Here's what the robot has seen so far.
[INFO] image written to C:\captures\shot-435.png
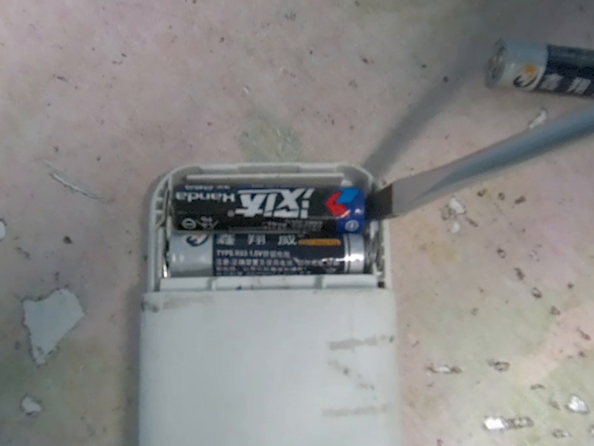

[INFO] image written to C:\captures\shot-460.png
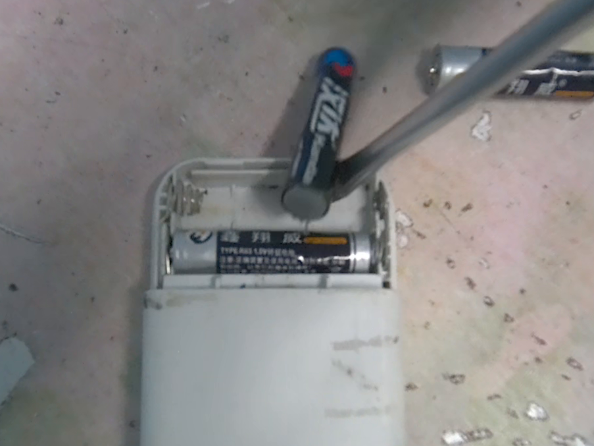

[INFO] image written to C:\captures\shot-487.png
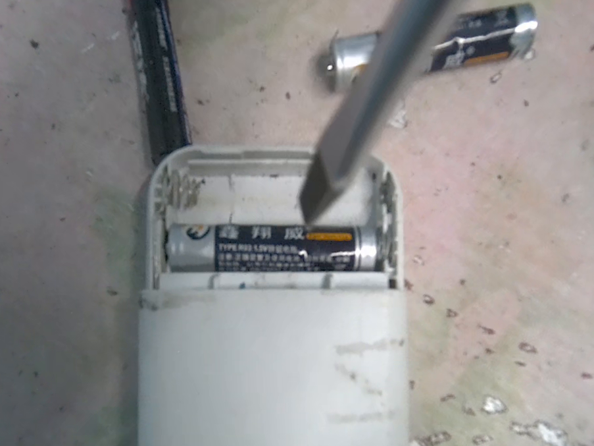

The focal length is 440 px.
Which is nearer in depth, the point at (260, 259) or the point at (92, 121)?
Between the point at (260, 259) and the point at (92, 121), the lens is nearest to the point at (260, 259).
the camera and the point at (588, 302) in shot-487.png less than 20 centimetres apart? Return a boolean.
True
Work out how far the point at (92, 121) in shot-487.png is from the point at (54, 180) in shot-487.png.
A string stretched from the point at (92, 121) in shot-487.png to the point at (54, 180) in shot-487.png would measure 1.7 centimetres.
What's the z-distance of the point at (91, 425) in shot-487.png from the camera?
The camera is separated from the point at (91, 425) in shot-487.png by 9.8 centimetres.
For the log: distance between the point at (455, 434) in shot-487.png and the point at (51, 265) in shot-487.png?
The Euclidean distance from the point at (455, 434) in shot-487.png to the point at (51, 265) in shot-487.png measures 10.3 centimetres.
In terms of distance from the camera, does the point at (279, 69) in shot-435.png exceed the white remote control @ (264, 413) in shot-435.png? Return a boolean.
True
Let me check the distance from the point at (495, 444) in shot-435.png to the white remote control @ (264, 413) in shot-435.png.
The vector from the point at (495, 444) in shot-435.png to the white remote control @ (264, 413) in shot-435.png has a length of 5.7 centimetres.
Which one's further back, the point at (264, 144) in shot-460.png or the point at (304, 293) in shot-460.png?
Of the point at (264, 144) in shot-460.png and the point at (304, 293) in shot-460.png, the one farther from the camera is the point at (264, 144) in shot-460.png.
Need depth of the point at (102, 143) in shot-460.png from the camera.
Along the camera's viewing axis, the point at (102, 143) in shot-460.png is 11.3 centimetres out.
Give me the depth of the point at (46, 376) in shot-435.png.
The camera sees the point at (46, 376) in shot-435.png at a depth of 9.7 centimetres.
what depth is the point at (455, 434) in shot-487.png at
The estimated depth of the point at (455, 434) in shot-487.png from the camera is 9.5 centimetres.
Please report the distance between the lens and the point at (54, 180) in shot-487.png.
Seen from the camera, the point at (54, 180) in shot-487.png lies at a depth of 10.9 centimetres.
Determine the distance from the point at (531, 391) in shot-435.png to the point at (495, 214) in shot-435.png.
Measured point to point, the point at (531, 391) in shot-435.png and the point at (495, 214) in shot-435.png are 4.0 centimetres apart.
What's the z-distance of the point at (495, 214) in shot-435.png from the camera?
The camera sees the point at (495, 214) in shot-435.png at a depth of 11.3 centimetres.
